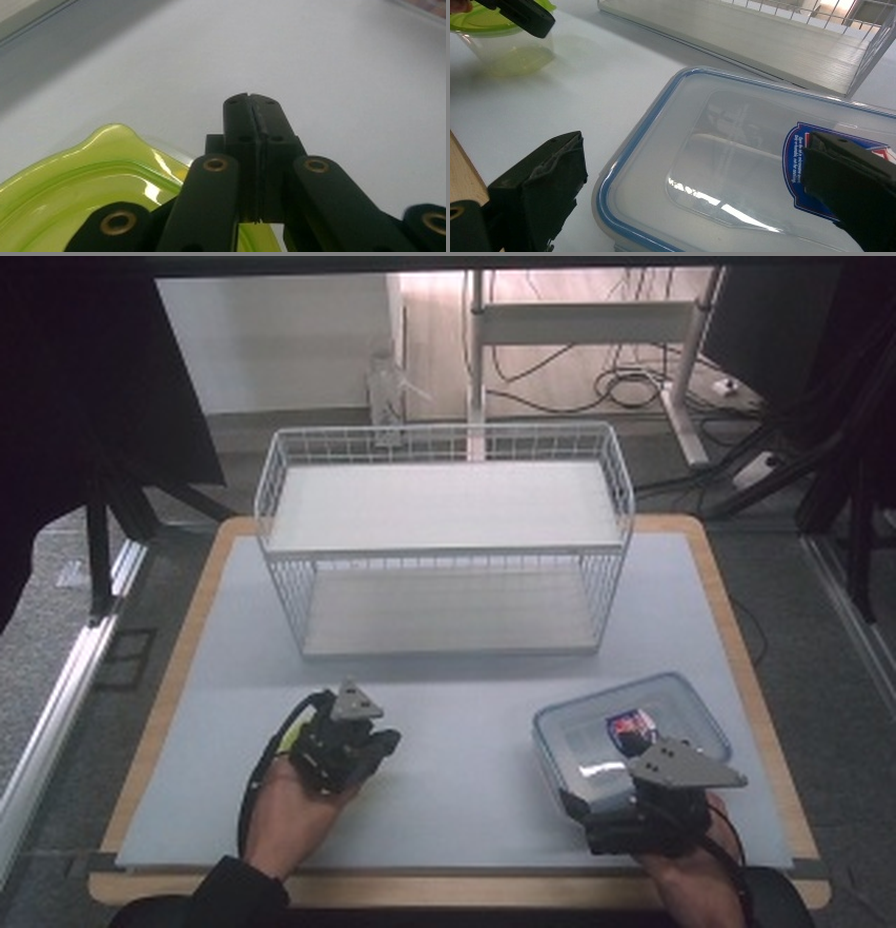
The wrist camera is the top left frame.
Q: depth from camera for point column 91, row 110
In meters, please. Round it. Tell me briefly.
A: Approximately 0.17 meters.
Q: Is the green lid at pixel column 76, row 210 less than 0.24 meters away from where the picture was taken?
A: Yes
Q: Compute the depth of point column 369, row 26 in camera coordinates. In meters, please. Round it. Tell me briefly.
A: Its depth is about 0.20 meters.
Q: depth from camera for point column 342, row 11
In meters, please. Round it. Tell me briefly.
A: Close to 0.20 meters.
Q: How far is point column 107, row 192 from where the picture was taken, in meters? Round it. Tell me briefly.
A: Close to 0.15 meters.
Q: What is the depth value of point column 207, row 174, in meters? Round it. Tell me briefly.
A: Approximately 0.07 meters.
